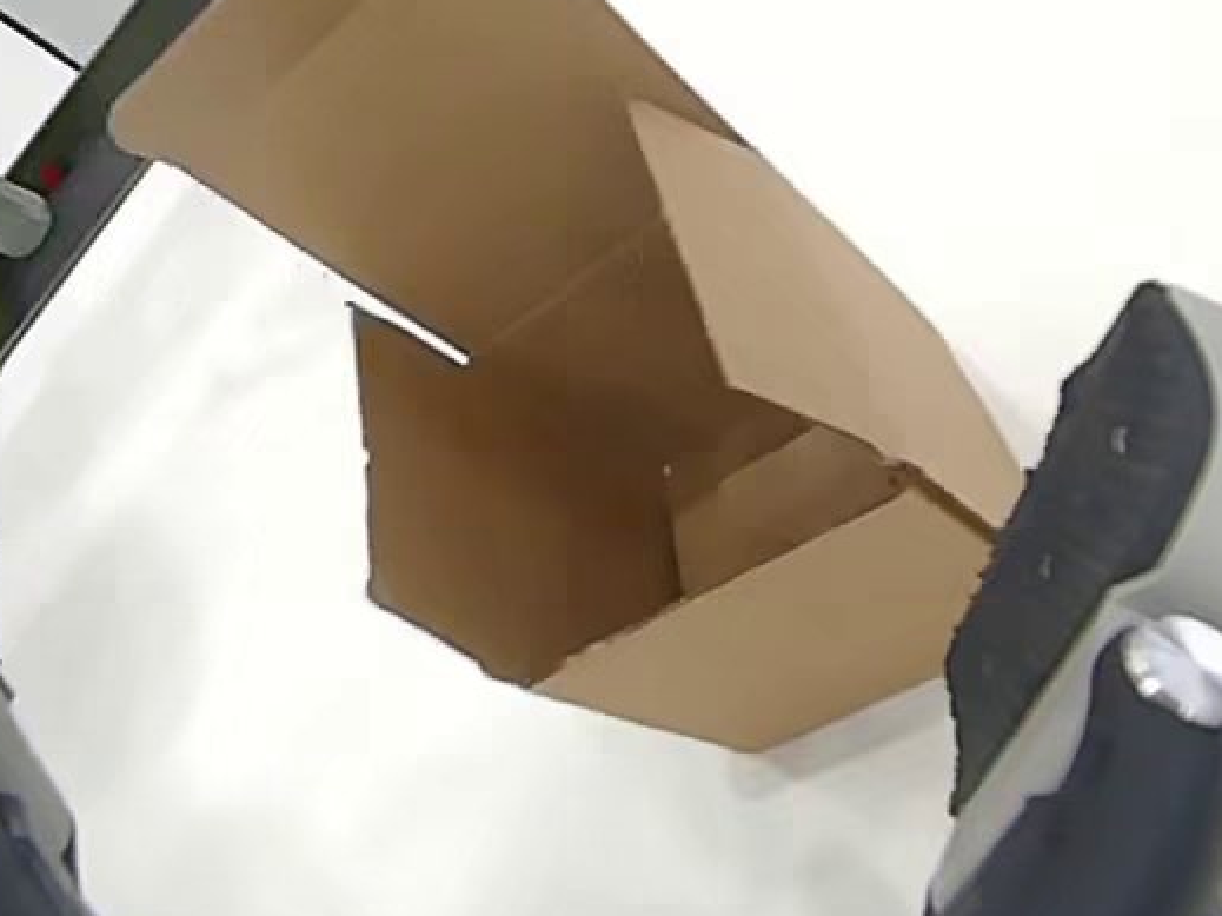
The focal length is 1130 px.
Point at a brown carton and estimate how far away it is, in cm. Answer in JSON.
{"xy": [698, 481], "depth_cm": 29.0}
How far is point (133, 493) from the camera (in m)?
0.512
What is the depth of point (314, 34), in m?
0.190
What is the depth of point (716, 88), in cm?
36.0
